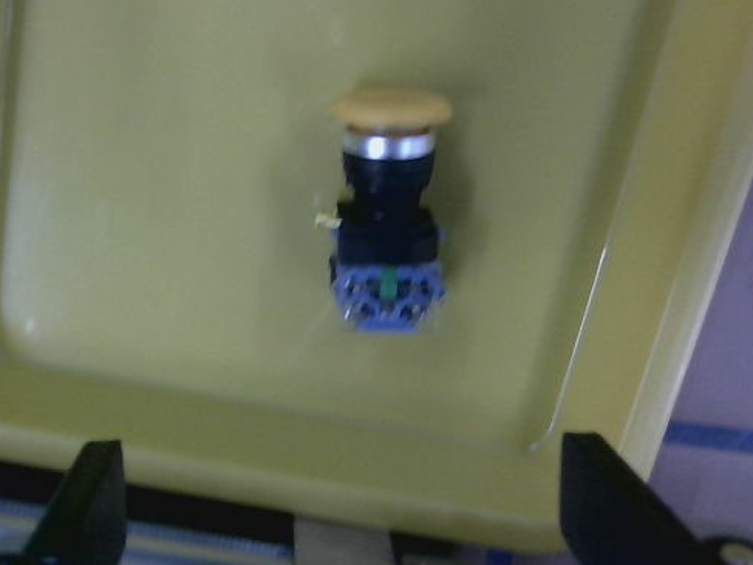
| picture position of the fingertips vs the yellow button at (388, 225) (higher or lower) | lower |
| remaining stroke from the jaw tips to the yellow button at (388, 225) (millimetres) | 74 |
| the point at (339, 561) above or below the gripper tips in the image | below |
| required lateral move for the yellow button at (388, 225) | right |
